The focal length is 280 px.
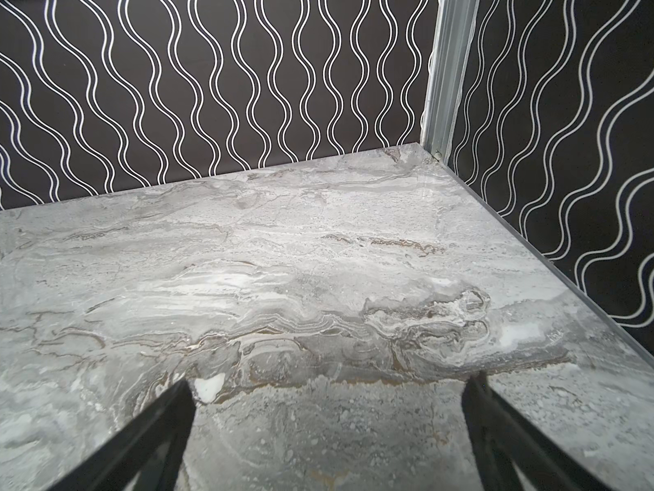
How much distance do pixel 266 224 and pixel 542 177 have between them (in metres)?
0.312

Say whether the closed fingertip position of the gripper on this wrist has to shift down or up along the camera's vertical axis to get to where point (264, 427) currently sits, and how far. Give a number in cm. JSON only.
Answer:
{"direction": "down", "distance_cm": 5.8}

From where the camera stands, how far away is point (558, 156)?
0.901 feet

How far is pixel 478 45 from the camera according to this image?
0.362 m

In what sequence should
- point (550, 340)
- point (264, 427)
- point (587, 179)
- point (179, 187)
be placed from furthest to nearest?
point (179, 187) → point (587, 179) → point (550, 340) → point (264, 427)

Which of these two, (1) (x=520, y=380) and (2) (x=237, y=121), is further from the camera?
(2) (x=237, y=121)

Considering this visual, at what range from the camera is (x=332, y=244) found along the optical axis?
0.289 meters

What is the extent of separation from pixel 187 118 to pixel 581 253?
513mm

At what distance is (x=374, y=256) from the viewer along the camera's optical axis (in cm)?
27.1

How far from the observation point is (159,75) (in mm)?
370

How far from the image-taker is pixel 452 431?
16.4cm

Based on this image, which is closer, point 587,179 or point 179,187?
point 587,179

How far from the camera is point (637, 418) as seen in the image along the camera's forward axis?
162 millimetres

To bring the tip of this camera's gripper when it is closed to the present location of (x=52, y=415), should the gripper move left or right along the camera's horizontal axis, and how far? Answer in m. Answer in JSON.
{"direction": "left", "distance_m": 0.184}

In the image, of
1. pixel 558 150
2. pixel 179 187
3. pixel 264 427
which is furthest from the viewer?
pixel 179 187

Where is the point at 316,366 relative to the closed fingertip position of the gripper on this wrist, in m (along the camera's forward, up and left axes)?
(0.103, -0.033, 0.007)

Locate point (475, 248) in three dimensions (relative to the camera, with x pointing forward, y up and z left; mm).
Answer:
(268, -3, -145)

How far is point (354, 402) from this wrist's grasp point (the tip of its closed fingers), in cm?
9.9

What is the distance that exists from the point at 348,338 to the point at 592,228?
0.820 ft

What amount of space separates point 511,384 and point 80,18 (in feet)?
1.826

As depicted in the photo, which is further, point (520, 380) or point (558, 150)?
point (558, 150)

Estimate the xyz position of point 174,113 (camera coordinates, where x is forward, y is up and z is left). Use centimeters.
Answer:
(39.8, 18.1, 22.3)

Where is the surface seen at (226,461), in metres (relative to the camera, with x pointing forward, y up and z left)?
(0.163, -0.118, 0.059)

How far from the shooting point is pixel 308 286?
25.1cm

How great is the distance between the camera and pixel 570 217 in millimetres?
276

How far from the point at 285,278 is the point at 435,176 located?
0.243m

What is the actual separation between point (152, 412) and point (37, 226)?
1.416ft
